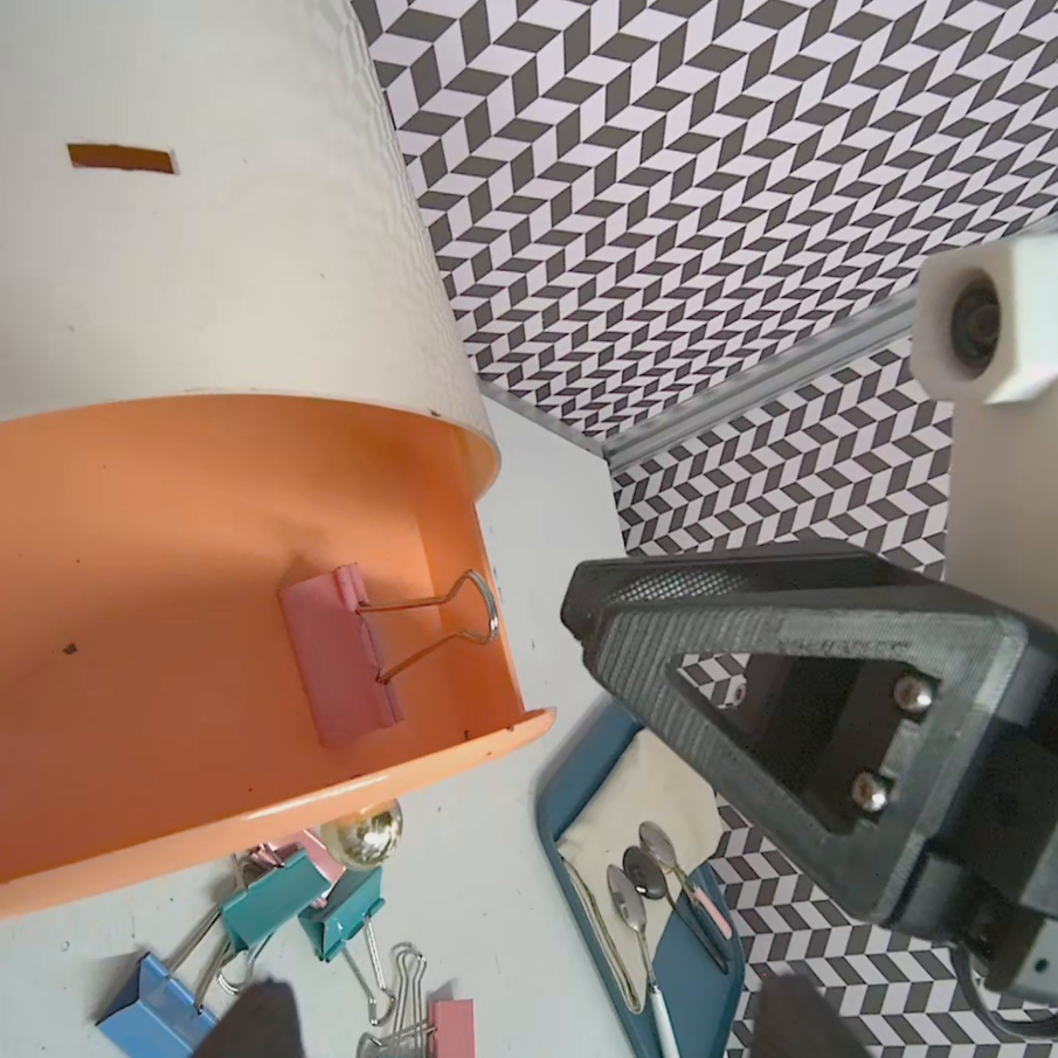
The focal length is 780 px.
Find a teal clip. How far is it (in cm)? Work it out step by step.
Location: (333, 922)
Edge pixels: (311, 940), (380, 877)
Size in pixels = √((380 - 311)² + (940 - 877)²) = 93 px
Physical size ≈ 5.2 cm
Depth = focal length · physical size / size in pixels = 780 · 5.2 / 93 = 43.6 cm
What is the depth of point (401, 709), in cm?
28.9
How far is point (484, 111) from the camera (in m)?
0.52
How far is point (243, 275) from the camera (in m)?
0.19
